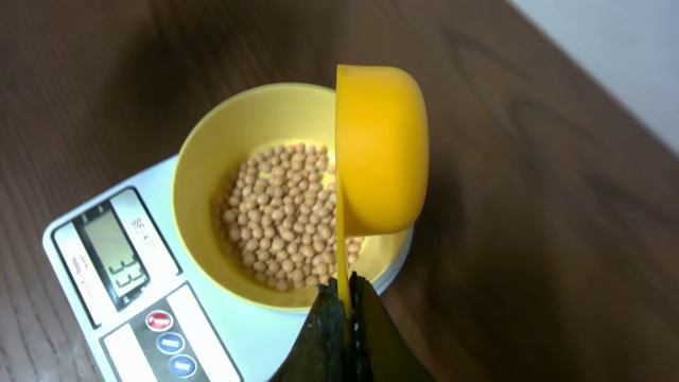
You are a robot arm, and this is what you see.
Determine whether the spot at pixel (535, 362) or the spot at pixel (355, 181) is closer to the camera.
the spot at pixel (355, 181)
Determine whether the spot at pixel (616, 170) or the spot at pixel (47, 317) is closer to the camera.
the spot at pixel (47, 317)
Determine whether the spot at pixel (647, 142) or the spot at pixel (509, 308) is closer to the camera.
the spot at pixel (509, 308)
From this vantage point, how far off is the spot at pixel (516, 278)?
~26.2 cm
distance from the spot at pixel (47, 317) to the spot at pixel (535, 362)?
~31.9 cm
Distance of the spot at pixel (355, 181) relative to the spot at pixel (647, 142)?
~38.5 cm
